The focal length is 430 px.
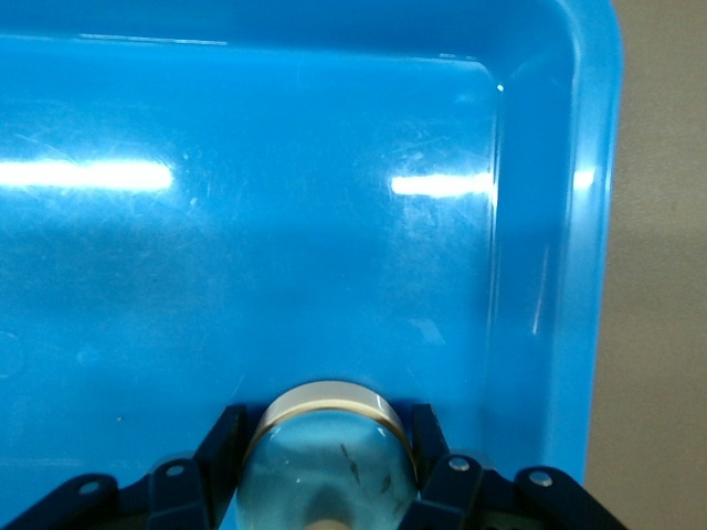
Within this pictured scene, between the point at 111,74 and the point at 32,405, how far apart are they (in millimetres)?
121

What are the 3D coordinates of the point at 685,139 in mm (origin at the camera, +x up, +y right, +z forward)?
(47, 120, 155)

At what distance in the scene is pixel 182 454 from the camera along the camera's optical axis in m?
0.156

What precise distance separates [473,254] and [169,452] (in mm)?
133

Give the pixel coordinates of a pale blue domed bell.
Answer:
[328,456]

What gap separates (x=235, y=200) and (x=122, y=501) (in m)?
0.094

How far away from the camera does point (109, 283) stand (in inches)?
5.91

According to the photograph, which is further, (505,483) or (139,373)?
(139,373)

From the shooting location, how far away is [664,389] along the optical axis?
0.164 meters

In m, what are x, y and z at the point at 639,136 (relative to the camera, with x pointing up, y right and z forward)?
(0.047, 0.103, 0.154)

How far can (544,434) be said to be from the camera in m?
0.132

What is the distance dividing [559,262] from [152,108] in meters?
0.141

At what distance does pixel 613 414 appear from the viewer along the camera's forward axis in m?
0.165

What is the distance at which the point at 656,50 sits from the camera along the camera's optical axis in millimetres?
151

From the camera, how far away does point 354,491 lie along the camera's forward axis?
12.5 cm

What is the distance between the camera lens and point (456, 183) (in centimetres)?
15.0

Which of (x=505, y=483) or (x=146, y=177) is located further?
(x=146, y=177)
